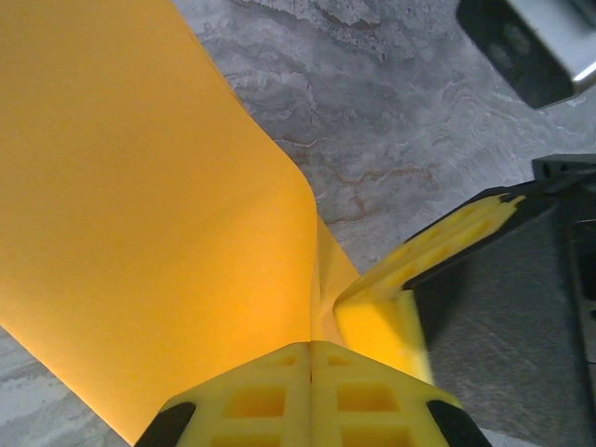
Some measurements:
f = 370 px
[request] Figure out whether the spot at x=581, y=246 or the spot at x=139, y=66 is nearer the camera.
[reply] the spot at x=581, y=246
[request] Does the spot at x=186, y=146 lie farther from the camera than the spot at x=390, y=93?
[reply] no
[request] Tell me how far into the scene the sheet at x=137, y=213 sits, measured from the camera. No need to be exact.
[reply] 11 cm
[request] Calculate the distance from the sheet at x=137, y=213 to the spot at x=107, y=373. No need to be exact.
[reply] 5 cm
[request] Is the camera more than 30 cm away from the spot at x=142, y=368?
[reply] no
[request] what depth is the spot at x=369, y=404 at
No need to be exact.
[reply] 7 cm
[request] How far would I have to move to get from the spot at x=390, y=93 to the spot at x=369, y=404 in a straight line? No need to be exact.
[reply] 15 cm
